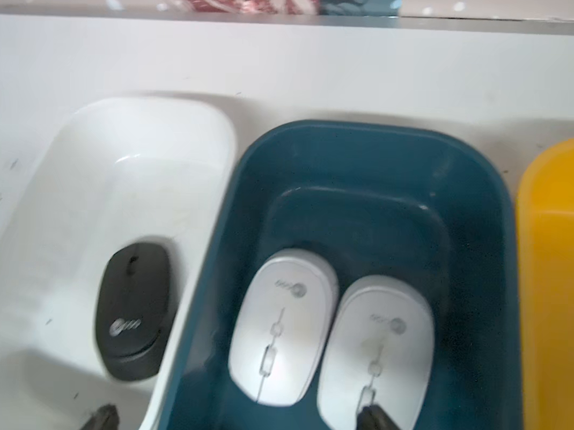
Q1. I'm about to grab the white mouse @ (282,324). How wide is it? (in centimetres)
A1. Looks like 5.8 cm.

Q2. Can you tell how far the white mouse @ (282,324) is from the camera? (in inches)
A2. Approximately 9.2 in.

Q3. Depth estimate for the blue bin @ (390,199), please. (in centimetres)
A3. It's 27.8 cm away.

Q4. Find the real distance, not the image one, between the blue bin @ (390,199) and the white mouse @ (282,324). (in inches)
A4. approx 4.9 in

